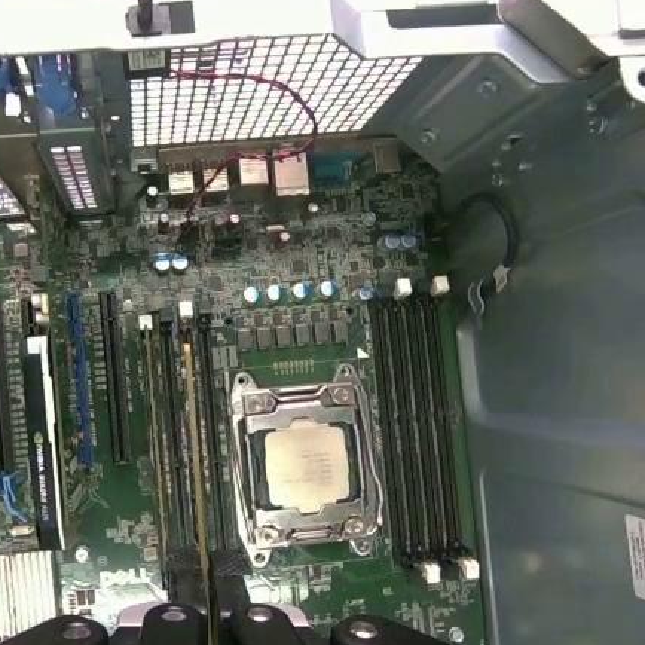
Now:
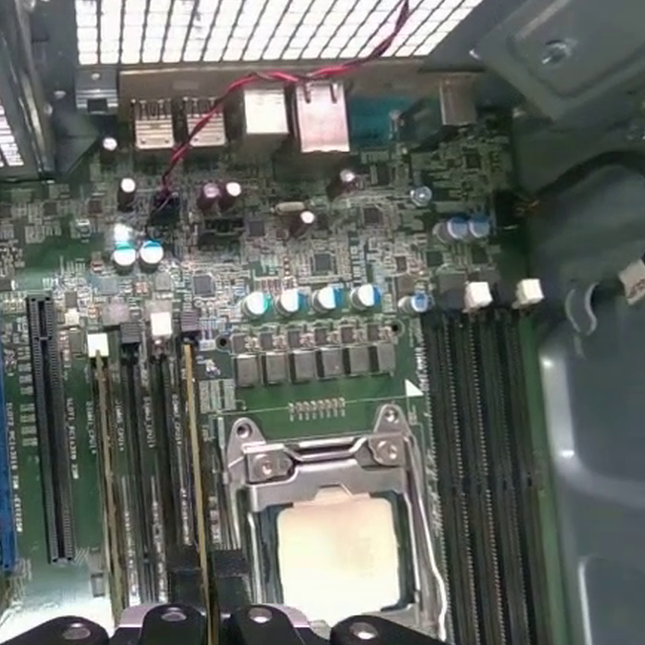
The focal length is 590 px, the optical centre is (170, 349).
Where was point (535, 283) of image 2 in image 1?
[444, 279]
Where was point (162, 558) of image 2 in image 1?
[188, 464]
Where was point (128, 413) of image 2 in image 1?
[165, 368]
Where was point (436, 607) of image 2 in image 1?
[376, 502]
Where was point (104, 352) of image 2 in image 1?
[150, 327]
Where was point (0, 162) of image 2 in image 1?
[82, 206]
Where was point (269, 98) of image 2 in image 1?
[255, 162]
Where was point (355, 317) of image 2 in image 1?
[321, 303]
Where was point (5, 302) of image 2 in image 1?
[84, 295]
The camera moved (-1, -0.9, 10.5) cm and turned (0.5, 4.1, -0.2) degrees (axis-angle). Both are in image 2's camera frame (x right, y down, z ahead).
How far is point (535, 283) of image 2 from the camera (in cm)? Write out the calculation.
Same point in image 1: (444, 279)
Lens distortion: small
With the camera's turn undone = (444, 279) rotated by (-0.5, -4.1, 0.2) degrees = (394, 287)
Shift in x = 394 − 535 = -141 px
Pixels from centre = 394 − 170 = 224 px
Depth = (focal length × move right − pixels from centre × move ahead) / shift = (590 × (-1) − 224 × 10.5) / (-141) = (-590 − 2352) / (-141) = -2942 / (-141) = 20.9 cm
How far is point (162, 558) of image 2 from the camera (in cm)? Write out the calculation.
Same point in image 1: (188, 464)
Lens distortion: small
With the camera's turn undone = (188, 464) rotated by (-0.5, -4.1, 0.2) degrees = (145, 469)
Shift in y = 469 − 558 = -89 px
Pixels from centre = 469 − 349 = 120 px
Depth = (focal length × move down − pixels from centre × move ahead) / shift = (590 × (-0.9) − 120 × 10.5) / (-89) = (-531 − 1260) / (-89) = -1791 / (-89) = 20.1 cm
